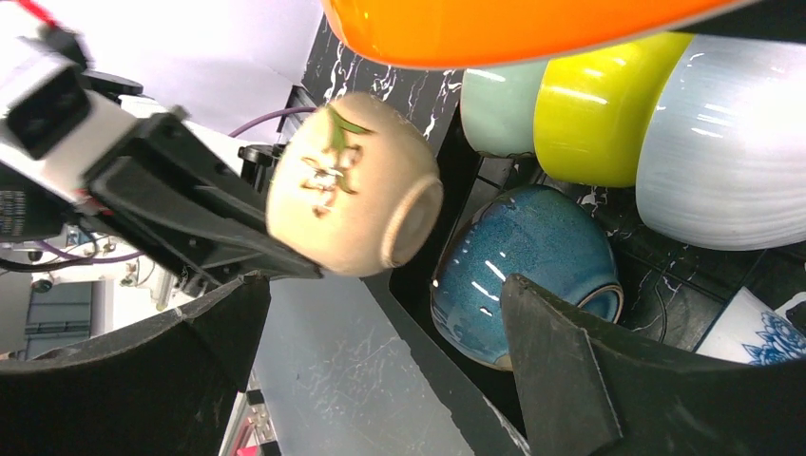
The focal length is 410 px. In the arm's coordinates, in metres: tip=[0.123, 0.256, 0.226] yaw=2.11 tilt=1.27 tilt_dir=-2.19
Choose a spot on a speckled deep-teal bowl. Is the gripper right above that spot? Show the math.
Speckled deep-teal bowl: at (532, 237)
Where the gripper would land: (634, 293)
Gap right in the image ≈ -0.004 m
Gap up in the image ≈ 0.028 m
Image right, in the arm's axes = (cos(yaw), sin(yaw)) = (cos(2.11), sin(2.11)) = (-0.513, 0.858)
Image up, in the arm's axes = (-sin(yaw), cos(yaw)) = (-0.858, -0.513)
Move = gap right × image right + gap up × image up = -0.004 × (-0.513, 0.858) + 0.028 × (-0.858, -0.513) = (-0.022, -0.018) m
Target = tip + move = (0.123, 0.256) + (-0.022, -0.018) = (0.101, 0.238) m
Length of the move = √((-0.022)² + (-0.018)²) = 0.028 m
Lined up (within 0.02 m)? 0.028 ≥ 0.02, so no
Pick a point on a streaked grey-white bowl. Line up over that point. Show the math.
Streaked grey-white bowl: at (720, 187)
Where the gripper would land: (634, 293)
Gap right in the image ≈ 0.082 m
Gap up in the image ≈ 0.034 m
Image right, in the arm's axes = (cos(yaw), sin(yaw)) = (cos(2.11), sin(2.11)) = (-0.513, 0.858)
Image up, in the arm's axes = (-sin(yaw), cos(yaw)) = (-0.858, -0.513)
Move = gap right × image right + gap up × image up = 0.082 × (-0.513, 0.858) + 0.034 × (-0.858, -0.513) = (-0.071, 0.053) m
Target = tip + move = (0.123, 0.256) + (-0.071, 0.053) = (0.052, 0.309) m
Length of the move = √((-0.071)² + 0.053²) = 0.089 m
Lined up already (within 0.02 m)? 0.089 ≥ 0.02, so no
